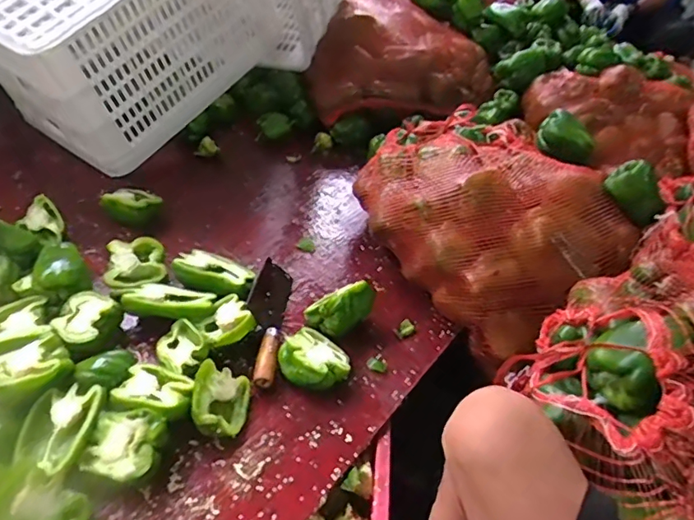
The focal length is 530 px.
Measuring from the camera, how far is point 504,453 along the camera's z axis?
43.6 cm

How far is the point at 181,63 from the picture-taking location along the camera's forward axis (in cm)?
100.0

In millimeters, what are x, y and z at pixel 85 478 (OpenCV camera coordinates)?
(-285, 238, 574)

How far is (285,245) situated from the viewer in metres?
0.913

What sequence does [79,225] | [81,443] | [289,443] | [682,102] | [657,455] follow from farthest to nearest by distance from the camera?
1. [682,102]
2. [79,225]
3. [289,443]
4. [81,443]
5. [657,455]

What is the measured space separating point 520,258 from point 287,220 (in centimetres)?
41.6

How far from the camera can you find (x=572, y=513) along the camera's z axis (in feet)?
1.377

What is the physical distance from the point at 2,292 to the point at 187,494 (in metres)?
0.412

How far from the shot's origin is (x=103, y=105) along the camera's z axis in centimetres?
90.5

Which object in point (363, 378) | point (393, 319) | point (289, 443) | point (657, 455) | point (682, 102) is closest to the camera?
point (657, 455)

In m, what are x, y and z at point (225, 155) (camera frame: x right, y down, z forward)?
(-0.251, -0.215, 1.092)

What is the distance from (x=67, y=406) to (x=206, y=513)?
205 millimetres

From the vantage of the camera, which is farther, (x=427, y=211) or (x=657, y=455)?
(x=427, y=211)

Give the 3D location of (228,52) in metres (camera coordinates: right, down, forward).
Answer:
(-0.242, -0.422, 1.073)

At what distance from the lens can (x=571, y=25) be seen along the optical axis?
1346 millimetres

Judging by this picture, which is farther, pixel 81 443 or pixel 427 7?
pixel 427 7

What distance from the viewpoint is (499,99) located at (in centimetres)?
126.9

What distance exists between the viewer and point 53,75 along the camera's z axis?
82.1 cm

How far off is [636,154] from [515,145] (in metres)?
0.494

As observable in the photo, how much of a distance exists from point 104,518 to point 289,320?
33.7 cm

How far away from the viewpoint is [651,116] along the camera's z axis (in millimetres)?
1188

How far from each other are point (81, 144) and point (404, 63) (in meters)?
0.684

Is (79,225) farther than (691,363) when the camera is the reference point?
Yes
